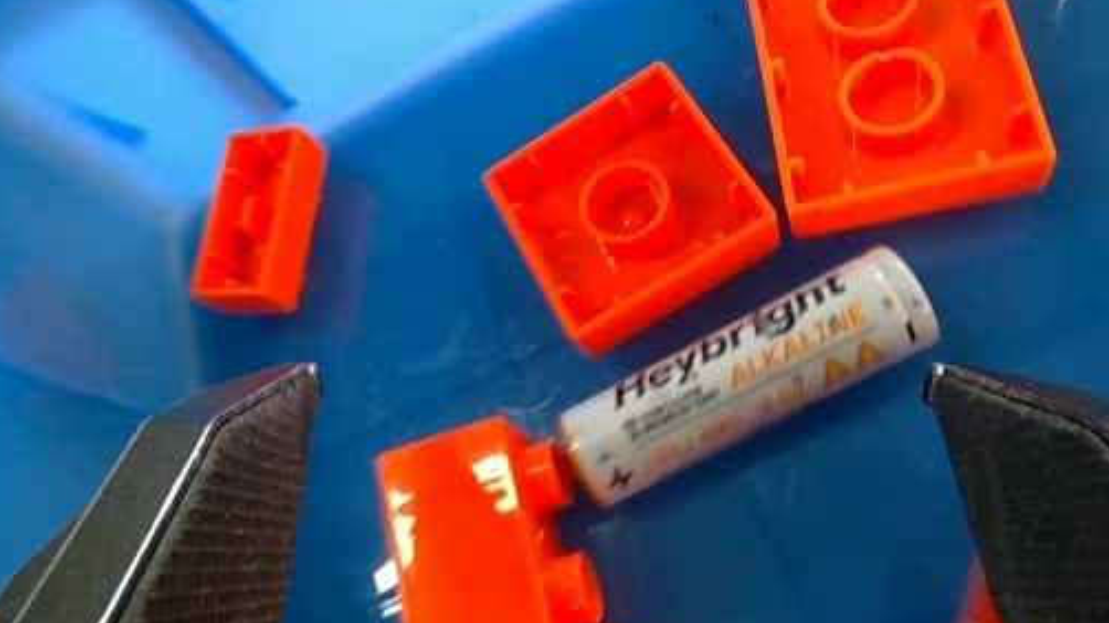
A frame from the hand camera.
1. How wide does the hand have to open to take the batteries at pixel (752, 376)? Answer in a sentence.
The width of the batteries at pixel (752, 376) is 0.6 inches.
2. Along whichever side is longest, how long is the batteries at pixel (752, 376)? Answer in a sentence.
The estimated length of the batteries at pixel (752, 376) is 2.1 inches.
